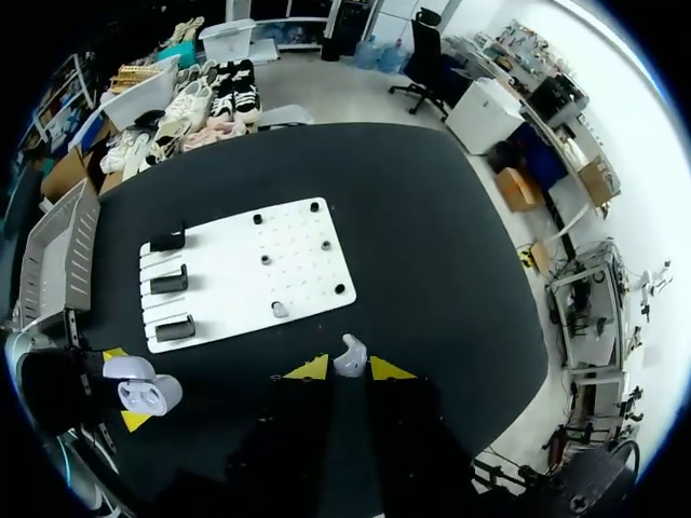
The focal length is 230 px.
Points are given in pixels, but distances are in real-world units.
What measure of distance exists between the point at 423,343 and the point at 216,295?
0.286 meters

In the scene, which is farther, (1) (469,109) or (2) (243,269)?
(1) (469,109)

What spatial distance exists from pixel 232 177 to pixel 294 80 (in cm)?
214.0

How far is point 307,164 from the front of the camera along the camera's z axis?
1.128ft

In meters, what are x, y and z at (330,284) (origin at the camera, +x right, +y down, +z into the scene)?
(-0.024, 0.017, 0.287)

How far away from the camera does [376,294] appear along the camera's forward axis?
0.305 metres

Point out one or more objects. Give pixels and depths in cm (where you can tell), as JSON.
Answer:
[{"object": "pale earbud", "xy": [350, 354]}, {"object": "stands", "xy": [170, 283], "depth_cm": 21.4}]

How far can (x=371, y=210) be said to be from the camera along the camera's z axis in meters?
0.343

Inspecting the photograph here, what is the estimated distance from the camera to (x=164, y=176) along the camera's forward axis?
280mm

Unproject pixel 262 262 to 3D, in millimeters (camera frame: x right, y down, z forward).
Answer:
(-108, -10, 267)

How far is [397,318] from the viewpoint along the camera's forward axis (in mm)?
303

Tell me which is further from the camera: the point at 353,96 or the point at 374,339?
the point at 353,96

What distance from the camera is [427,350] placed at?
299mm

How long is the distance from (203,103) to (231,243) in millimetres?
792

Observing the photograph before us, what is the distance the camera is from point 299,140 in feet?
1.173

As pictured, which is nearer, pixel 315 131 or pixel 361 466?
pixel 361 466

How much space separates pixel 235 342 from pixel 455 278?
0.335 metres

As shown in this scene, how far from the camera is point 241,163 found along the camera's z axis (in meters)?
0.319
